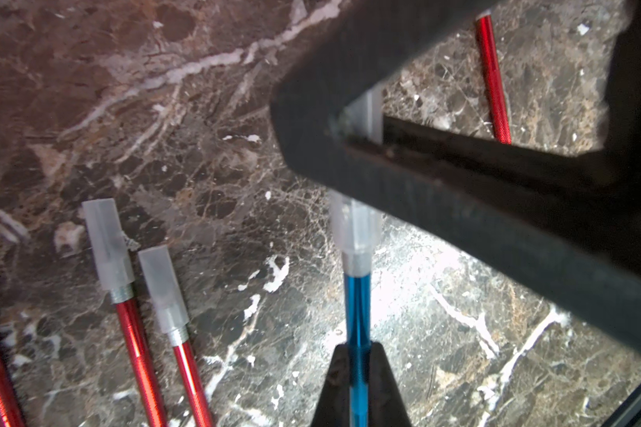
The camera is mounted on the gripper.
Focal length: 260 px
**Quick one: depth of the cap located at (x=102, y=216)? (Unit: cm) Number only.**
12.2

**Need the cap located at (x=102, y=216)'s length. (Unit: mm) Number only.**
40

